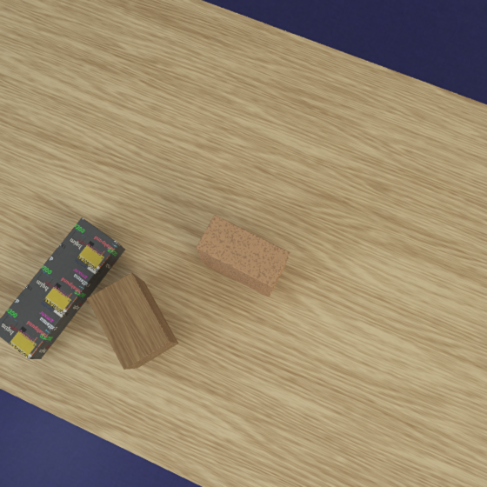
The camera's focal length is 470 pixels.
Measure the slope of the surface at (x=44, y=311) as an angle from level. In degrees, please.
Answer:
0
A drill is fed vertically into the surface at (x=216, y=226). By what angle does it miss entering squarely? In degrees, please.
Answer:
0
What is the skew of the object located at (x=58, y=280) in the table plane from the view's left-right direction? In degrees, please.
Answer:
55
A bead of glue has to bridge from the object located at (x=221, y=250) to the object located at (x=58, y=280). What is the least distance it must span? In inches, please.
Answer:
4.3
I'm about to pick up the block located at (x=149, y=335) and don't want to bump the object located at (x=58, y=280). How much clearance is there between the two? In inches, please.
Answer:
0.9
